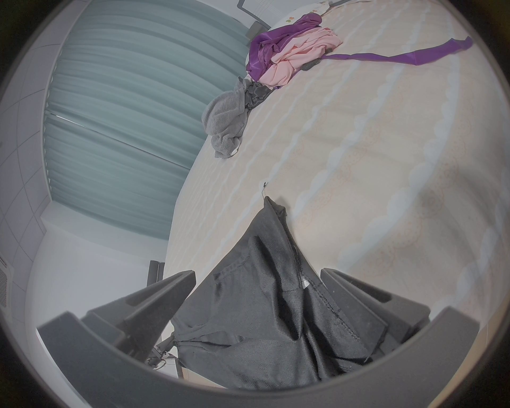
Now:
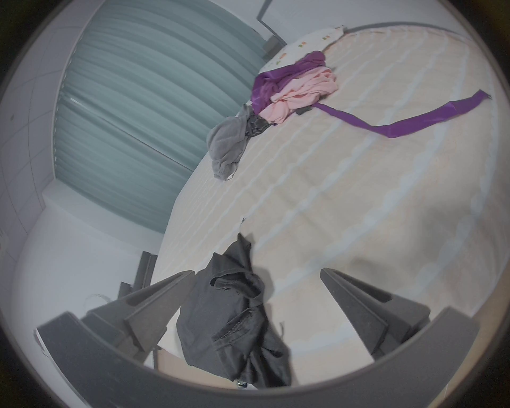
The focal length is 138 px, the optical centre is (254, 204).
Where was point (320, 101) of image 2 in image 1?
[327, 54]
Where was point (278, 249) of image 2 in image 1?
[334, 202]
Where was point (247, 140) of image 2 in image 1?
[248, 113]
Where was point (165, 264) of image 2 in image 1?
[173, 268]
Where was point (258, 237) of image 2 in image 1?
[293, 199]
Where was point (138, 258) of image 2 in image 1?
[147, 268]
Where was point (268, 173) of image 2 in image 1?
[286, 126]
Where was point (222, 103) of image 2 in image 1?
[212, 95]
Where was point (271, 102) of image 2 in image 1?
[272, 63]
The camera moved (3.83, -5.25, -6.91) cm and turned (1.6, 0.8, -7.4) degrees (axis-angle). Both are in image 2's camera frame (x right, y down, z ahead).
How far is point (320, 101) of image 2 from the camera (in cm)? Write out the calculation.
Same point in image 1: (327, 54)
Lens distortion: too large to triangulate
Estimated depth ~ 25.5 cm
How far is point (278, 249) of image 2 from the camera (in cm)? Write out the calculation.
Same point in image 1: (334, 202)
Lens distortion: too large to triangulate
Estimated depth ~ 18.7 cm
